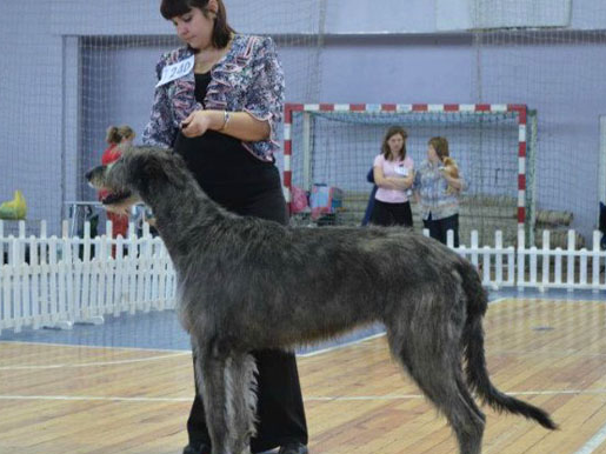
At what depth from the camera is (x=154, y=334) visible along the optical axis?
9.73 meters

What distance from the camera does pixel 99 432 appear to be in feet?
18.5

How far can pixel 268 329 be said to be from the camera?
455 cm

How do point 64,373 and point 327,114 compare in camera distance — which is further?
point 327,114

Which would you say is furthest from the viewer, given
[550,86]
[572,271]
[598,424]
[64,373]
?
[550,86]

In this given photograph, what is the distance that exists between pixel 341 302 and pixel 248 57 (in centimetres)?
115

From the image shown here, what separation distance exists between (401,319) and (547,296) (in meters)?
9.07

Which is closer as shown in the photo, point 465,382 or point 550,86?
point 465,382

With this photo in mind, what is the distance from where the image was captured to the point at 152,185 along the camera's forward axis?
4.70 m

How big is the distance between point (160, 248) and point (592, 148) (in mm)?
8280

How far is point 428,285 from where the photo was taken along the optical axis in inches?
172

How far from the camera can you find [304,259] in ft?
14.9

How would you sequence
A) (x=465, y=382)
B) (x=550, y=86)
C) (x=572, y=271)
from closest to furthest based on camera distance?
(x=465, y=382)
(x=572, y=271)
(x=550, y=86)

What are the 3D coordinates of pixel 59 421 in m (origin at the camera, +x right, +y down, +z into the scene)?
(-1.20, 0.96, 5.90)

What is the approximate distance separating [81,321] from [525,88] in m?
9.31

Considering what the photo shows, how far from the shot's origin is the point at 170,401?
258 inches

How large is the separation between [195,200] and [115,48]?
1522 cm

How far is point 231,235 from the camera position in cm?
465

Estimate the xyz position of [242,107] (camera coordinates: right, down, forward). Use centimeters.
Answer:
(-25, -49, 494)

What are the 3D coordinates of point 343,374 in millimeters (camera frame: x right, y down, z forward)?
(254, 937, 7605)

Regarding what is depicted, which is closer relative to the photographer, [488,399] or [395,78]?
[488,399]

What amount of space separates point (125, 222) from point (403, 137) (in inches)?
148

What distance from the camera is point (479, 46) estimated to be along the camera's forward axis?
1736cm
